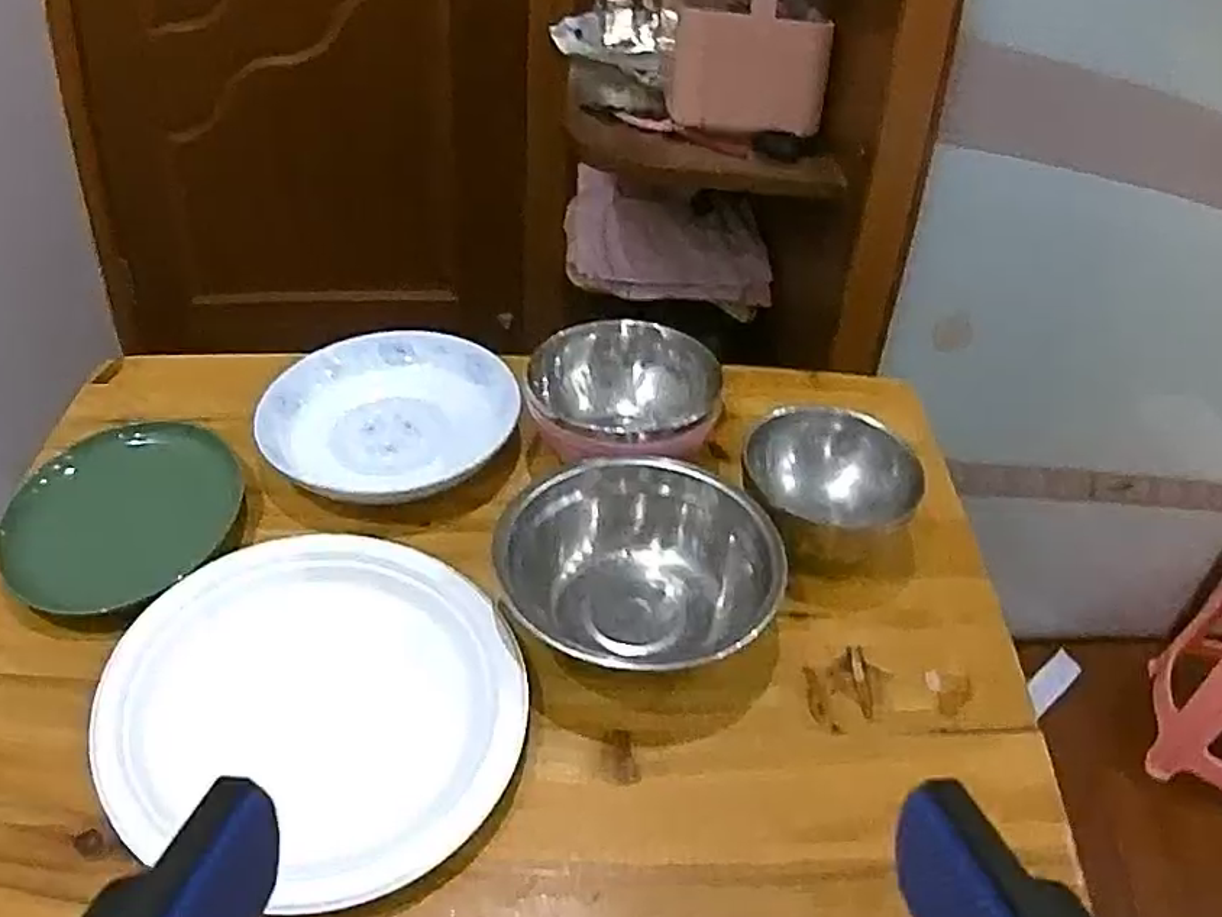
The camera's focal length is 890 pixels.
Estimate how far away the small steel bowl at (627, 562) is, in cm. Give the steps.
Physical span: about 12.1 cm
Opposite edges: (639, 459), (639, 668)
Span in pixels = 668 - 459 = 209 px
Distance from the camera = focal length * physical span / span in pixels = 890 * 12.1 / 209 = 51.5 cm
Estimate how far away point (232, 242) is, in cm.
153.2
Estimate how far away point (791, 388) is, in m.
0.660
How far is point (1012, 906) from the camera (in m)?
0.083
